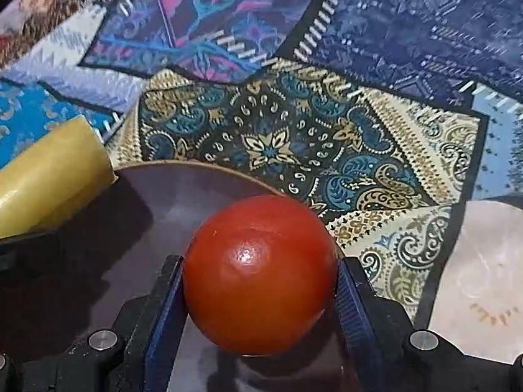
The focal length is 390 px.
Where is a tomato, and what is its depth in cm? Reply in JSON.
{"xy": [257, 273], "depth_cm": 9.8}
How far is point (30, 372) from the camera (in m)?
0.07
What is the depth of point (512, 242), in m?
0.16
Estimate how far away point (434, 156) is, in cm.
21.9
